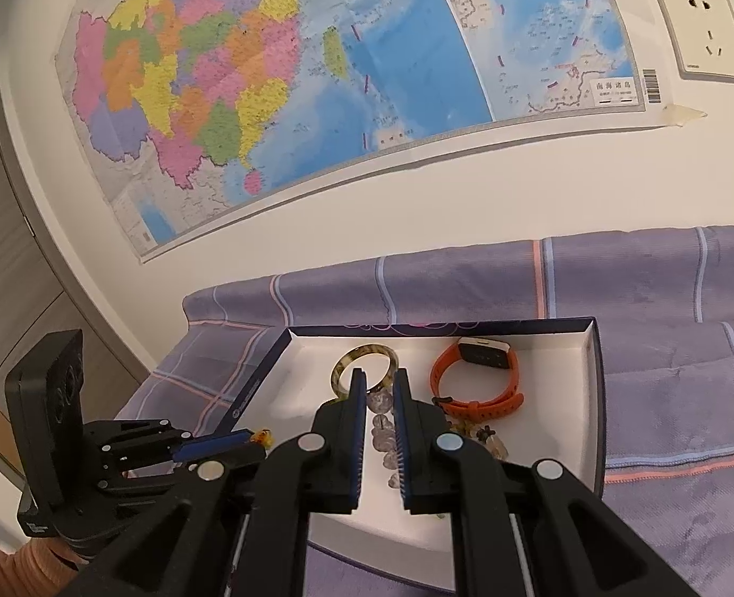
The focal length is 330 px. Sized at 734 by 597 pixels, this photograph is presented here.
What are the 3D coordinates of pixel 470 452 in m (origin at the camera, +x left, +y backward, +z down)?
(-0.024, -0.068, 0.037)

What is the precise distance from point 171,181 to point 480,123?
17.93 inches

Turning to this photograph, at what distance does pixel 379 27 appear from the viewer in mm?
200

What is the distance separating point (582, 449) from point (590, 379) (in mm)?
52

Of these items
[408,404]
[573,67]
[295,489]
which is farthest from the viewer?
[573,67]

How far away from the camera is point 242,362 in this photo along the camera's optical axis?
0.391 meters

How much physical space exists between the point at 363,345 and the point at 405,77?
24.6 cm

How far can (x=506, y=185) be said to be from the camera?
0.257m

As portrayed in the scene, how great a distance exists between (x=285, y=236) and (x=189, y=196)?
0.188m

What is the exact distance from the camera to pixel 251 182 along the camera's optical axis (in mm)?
369

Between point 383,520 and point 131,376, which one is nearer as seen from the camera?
point 383,520

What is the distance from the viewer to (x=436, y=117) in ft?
0.790

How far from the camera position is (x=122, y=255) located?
28.37 inches

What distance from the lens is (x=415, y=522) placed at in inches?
6.64

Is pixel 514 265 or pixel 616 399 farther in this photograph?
pixel 514 265

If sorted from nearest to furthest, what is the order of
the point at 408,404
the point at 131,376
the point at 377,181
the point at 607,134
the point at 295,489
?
the point at 295,489, the point at 408,404, the point at 607,134, the point at 377,181, the point at 131,376

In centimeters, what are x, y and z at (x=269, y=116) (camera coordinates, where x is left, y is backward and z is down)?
(10.5, -29.6, -19.1)

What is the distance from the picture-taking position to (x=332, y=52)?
229 millimetres

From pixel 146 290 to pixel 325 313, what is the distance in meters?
0.679

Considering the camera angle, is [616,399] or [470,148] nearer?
[616,399]

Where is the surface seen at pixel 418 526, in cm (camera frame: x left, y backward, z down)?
(-3.1, -16.5, 14.2)

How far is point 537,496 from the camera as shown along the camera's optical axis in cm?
5.4

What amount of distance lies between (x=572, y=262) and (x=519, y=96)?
14.9 centimetres
